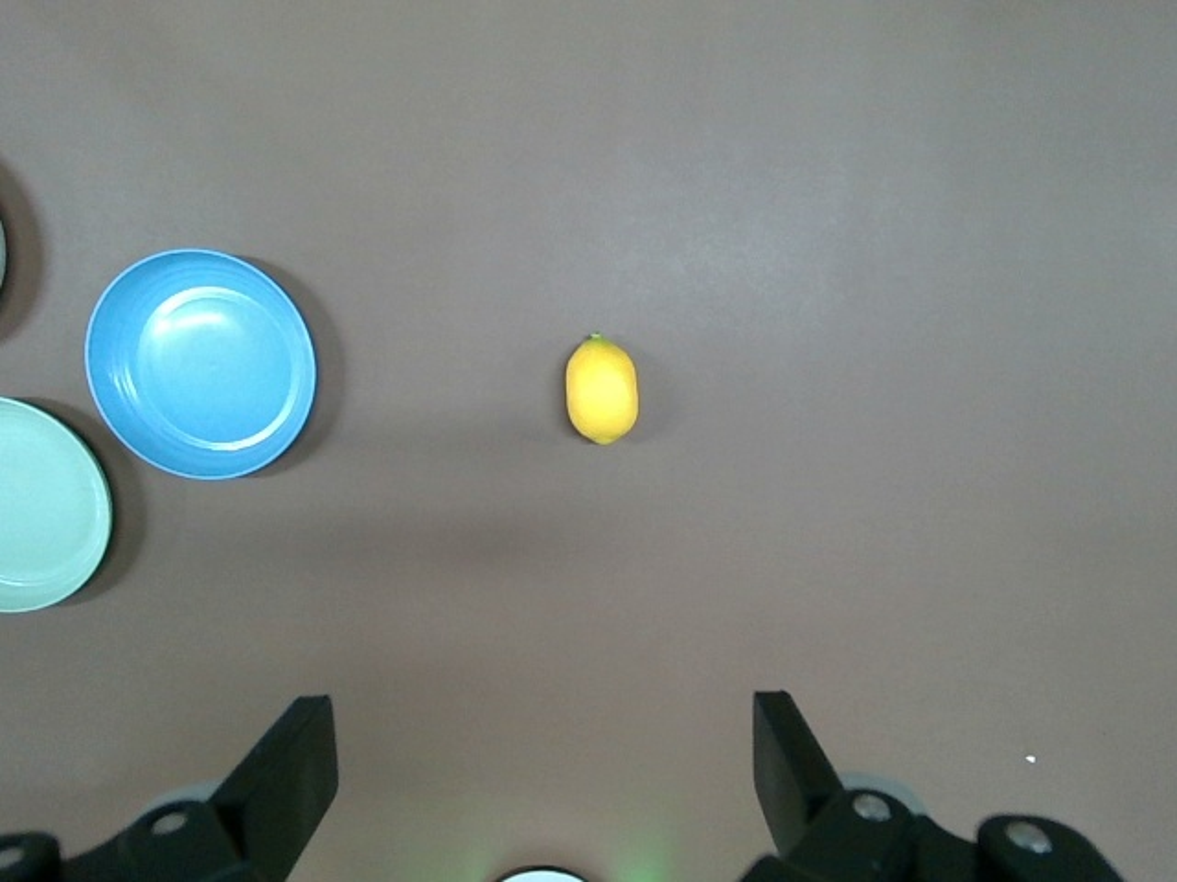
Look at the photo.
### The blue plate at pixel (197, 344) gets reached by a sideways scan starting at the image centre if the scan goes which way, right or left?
Left.

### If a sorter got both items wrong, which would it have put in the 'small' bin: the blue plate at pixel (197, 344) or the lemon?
The blue plate.

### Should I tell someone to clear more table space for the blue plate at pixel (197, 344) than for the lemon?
Yes.

